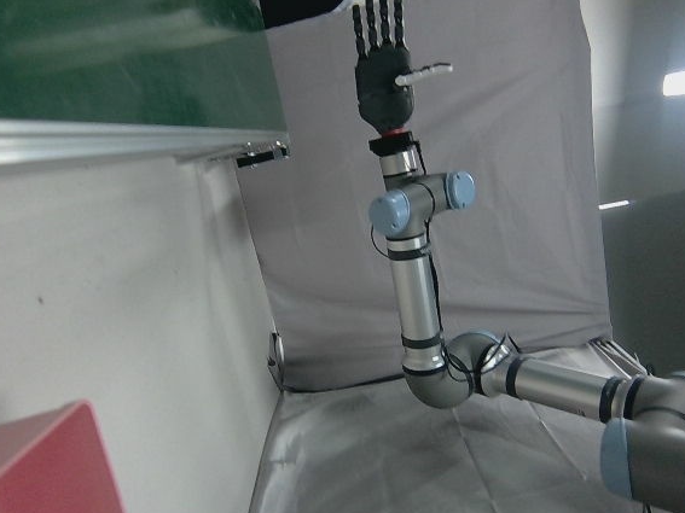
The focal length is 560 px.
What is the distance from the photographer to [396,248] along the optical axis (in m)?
1.032

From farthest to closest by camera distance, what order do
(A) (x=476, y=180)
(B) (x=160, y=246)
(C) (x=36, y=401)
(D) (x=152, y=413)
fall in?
(A) (x=476, y=180) → (B) (x=160, y=246) → (D) (x=152, y=413) → (C) (x=36, y=401)

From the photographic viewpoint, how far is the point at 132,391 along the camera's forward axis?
0.725 m

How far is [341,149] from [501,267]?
53.5cm

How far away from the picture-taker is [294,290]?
1.563 m

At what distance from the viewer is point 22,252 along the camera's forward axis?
1.811ft

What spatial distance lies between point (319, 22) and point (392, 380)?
2.970 feet

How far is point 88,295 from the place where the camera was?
0.662 metres

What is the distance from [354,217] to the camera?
150.8 centimetres

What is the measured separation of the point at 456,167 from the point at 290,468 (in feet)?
2.750

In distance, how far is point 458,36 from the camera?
138.2 centimetres

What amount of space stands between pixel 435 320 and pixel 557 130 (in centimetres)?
68.0

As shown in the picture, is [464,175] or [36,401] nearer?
[36,401]

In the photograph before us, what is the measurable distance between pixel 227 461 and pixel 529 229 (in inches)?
37.60

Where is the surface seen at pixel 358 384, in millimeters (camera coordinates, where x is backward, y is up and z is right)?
(-1353, -312, 38)

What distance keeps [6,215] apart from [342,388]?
3.096ft

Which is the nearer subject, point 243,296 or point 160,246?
point 160,246

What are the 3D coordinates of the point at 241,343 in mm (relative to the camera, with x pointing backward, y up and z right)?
(-1283, -201, -235)

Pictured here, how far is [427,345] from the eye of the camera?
3.482 feet

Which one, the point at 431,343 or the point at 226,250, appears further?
the point at 226,250

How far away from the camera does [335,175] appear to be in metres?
1.485

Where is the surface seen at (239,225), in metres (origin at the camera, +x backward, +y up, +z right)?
(-1.457, 0.082, -0.269)

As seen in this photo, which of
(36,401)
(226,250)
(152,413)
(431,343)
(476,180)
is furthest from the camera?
(476,180)
